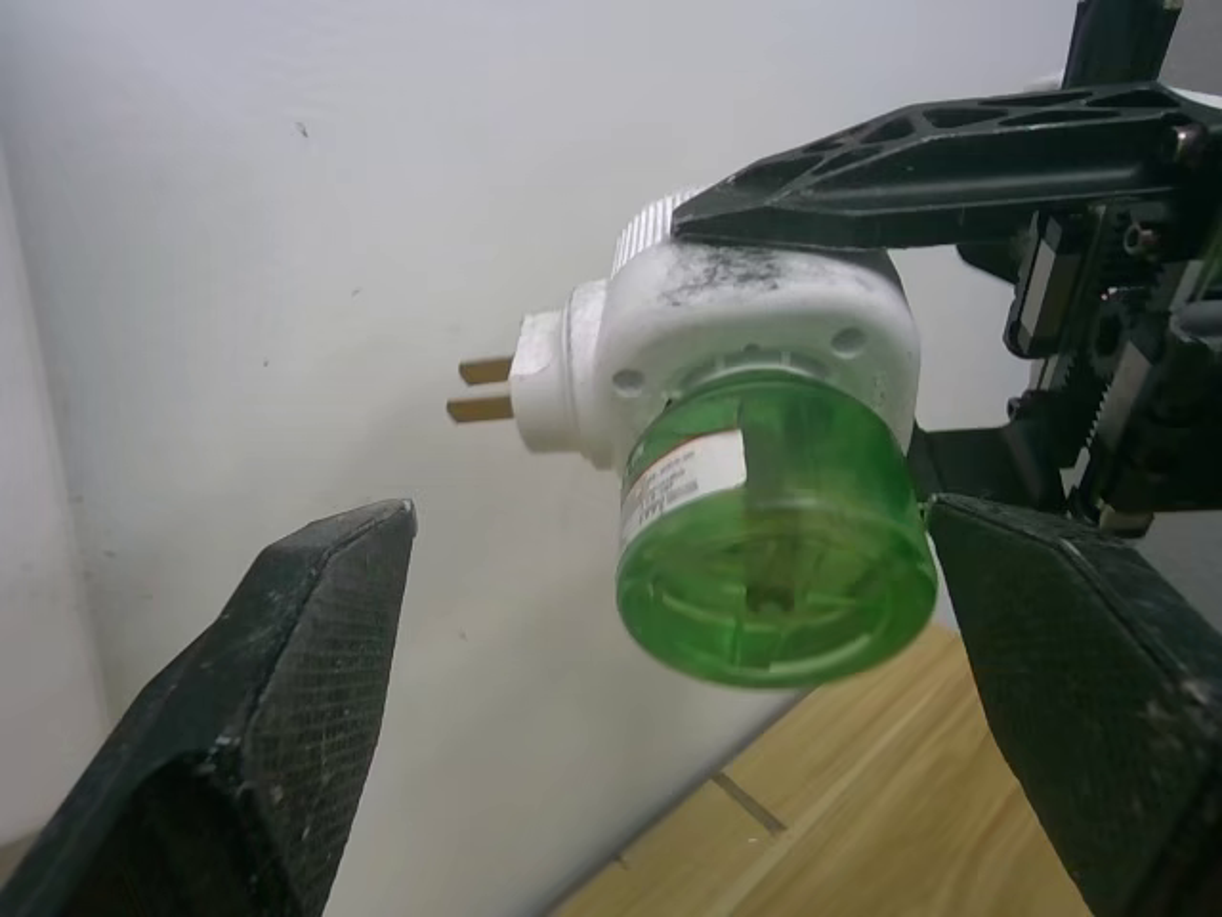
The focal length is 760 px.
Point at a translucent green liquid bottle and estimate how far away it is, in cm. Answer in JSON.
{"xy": [778, 564], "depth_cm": 9.7}
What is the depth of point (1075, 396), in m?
0.139
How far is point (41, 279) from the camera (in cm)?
15.6
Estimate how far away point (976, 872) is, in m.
0.345
